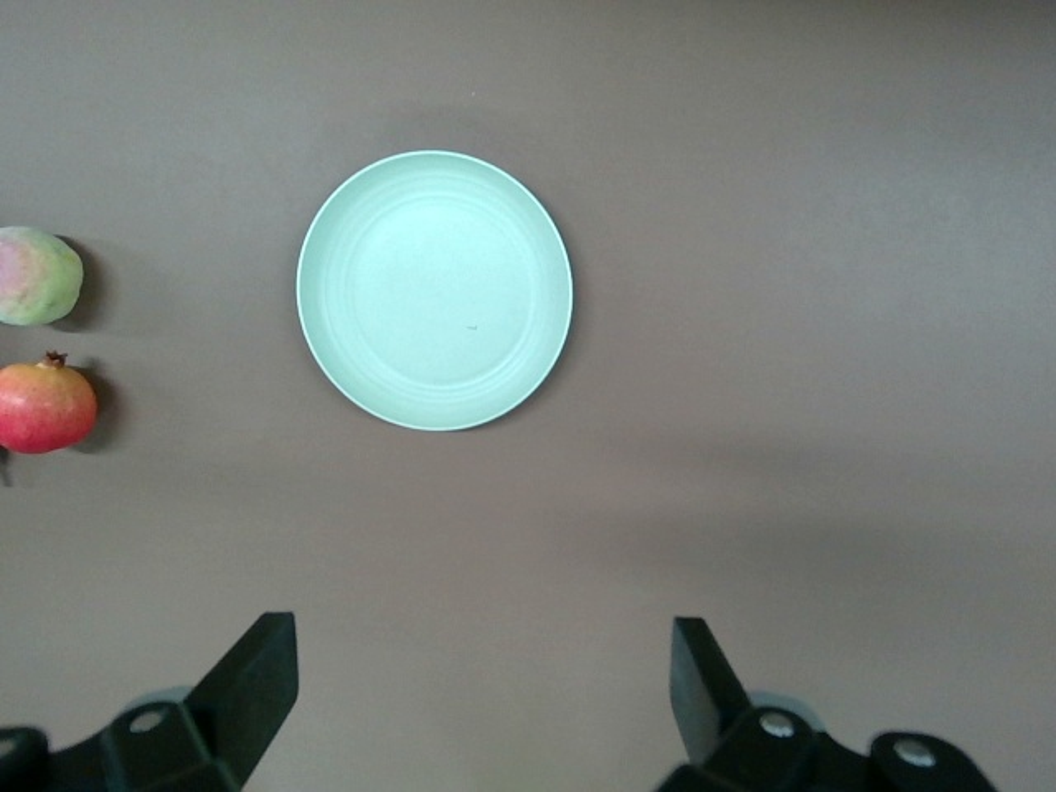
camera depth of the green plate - 54.4 cm
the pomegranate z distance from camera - 50.8 cm
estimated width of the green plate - 22.9 cm
